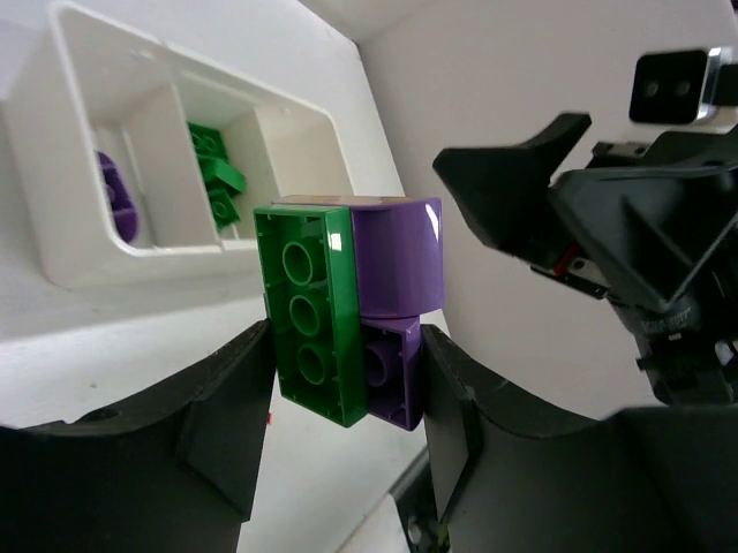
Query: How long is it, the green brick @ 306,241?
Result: About 0.06m
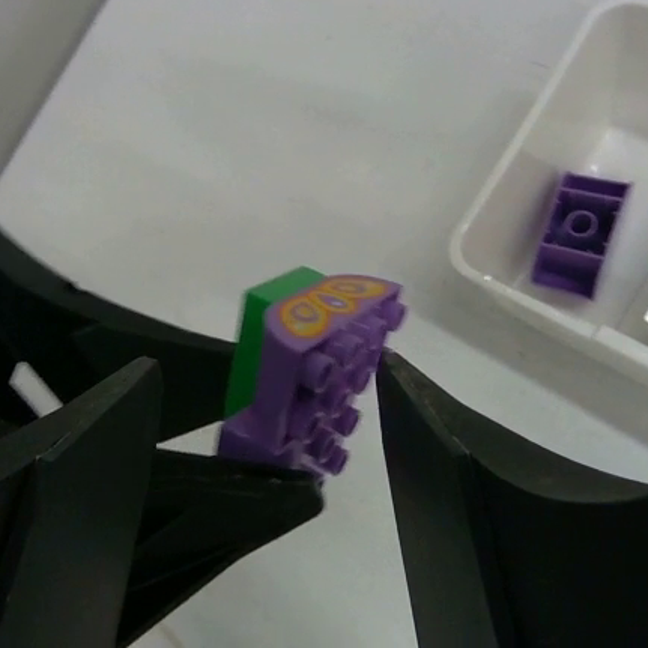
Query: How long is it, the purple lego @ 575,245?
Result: About 0.06m
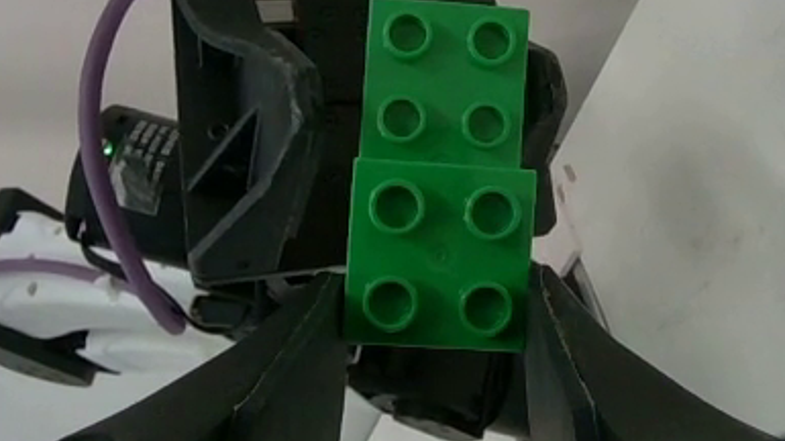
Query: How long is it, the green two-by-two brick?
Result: About 0.06m
